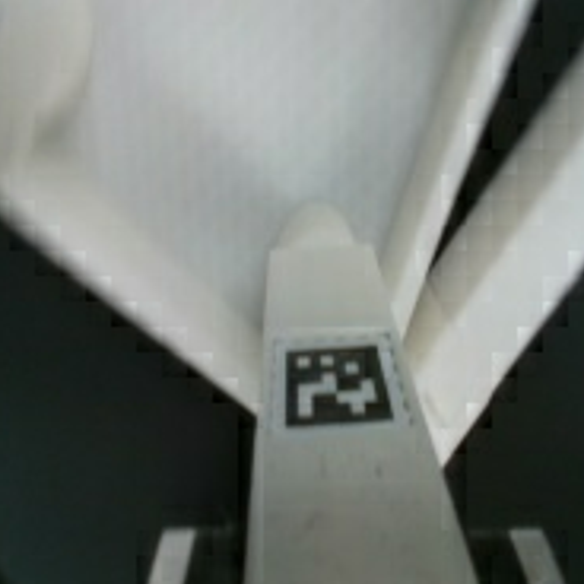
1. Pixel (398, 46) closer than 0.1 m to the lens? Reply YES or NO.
NO
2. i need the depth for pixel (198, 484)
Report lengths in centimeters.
20.1 cm
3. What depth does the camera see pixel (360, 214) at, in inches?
7.1 in
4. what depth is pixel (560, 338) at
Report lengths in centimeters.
19.2 cm
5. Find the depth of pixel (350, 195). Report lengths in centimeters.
17.8 cm
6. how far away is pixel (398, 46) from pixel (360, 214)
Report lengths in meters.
0.035 m
